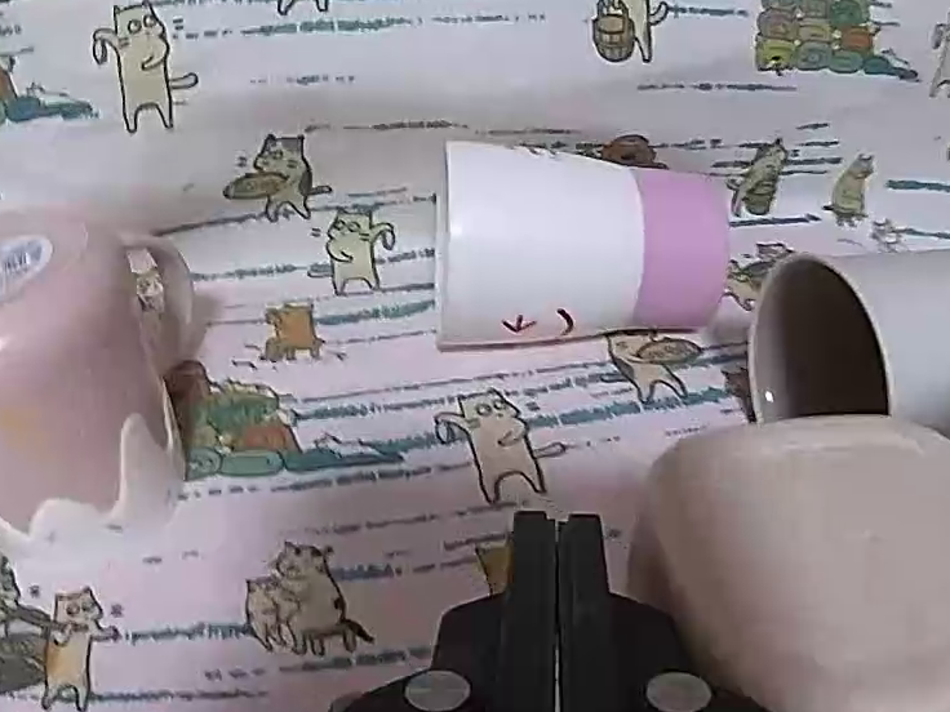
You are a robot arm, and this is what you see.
If this shot were printed on clear film and looked at from the front, would the white mug appear on the right or left of the pink cup seen at (38,372)?
=> right
In a horizontally flipped copy of this photo, which side of the pink cup seen at (38,372) would the white mug be on: right or left?
=> left
To push the white-and-pink cup seen at (576,256) away from the beige square cup seen at (852,605), which side of the white-and-pink cup seen at (576,256) does my hand go on, right or left, from the camera's view?
=> right
If the image were rotated by 180 degrees, would the white-and-pink cup seen at (576,256) lie to the left or right of the beige square cup seen at (852,605)?
=> right
With depth measured from the camera, does `depth(the beige square cup seen at (852,605)) > depth(the white mug)` hold?
=> no
Does the white mug fail to be nearer the camera than the beige square cup seen at (852,605)?
=> yes
